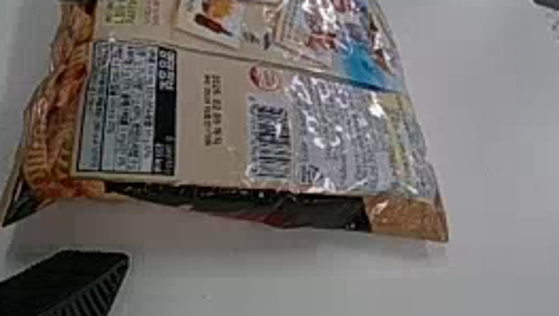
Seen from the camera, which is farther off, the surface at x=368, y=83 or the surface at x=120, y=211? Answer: the surface at x=368, y=83
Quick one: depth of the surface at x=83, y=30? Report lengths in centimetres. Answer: 20.0 cm
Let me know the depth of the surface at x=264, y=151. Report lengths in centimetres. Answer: 20.2 cm
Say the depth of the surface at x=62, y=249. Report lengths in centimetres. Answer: 18.6 cm
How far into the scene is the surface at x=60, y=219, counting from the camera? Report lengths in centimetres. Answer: 19.0 cm
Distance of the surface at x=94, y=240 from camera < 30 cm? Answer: yes
